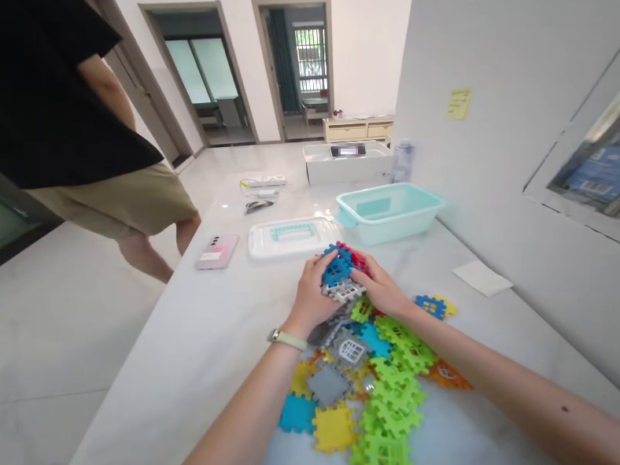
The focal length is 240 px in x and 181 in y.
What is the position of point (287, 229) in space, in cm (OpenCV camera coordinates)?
(-6.3, -1.3, 70.3)

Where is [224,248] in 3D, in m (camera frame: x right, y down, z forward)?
(-0.221, 0.054, 0.658)

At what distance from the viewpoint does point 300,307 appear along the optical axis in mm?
386

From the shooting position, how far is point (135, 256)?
118.0 centimetres

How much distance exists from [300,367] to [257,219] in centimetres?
52.9

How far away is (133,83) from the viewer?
2.513 metres

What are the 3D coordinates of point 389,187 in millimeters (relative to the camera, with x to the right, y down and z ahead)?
(220, -161, 646)

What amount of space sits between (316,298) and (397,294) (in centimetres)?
12.3

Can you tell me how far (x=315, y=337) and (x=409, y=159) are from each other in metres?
0.741

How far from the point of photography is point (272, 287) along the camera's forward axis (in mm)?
535

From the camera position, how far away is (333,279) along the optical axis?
15.52 inches

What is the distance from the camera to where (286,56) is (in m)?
5.311

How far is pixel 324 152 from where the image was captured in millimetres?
1021

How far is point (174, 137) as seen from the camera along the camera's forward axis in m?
3.333

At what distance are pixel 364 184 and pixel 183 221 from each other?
874 mm

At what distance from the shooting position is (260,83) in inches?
127.68
